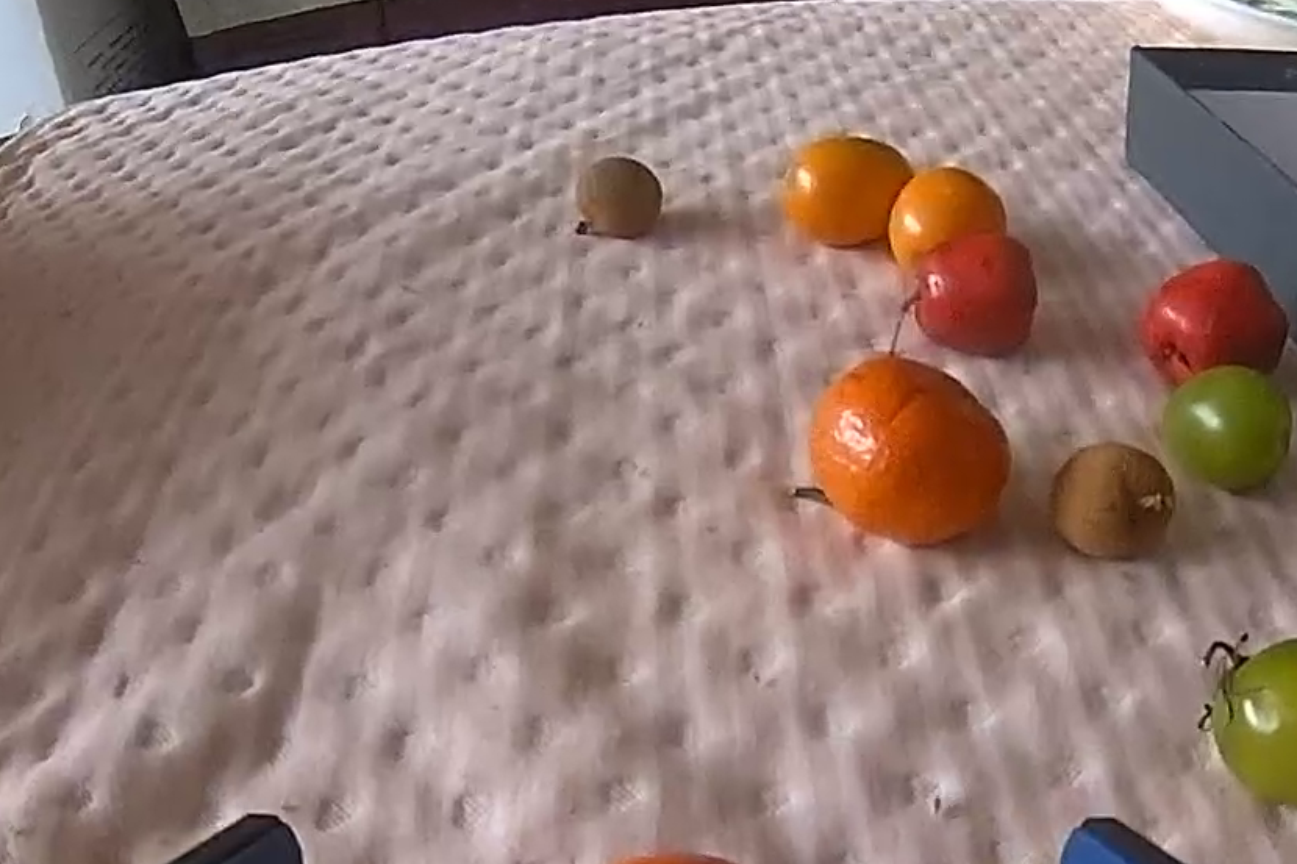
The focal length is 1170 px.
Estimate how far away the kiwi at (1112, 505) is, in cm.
22.6
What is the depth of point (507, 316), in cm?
31.2
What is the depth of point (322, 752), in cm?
20.2
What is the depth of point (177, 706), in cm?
20.9
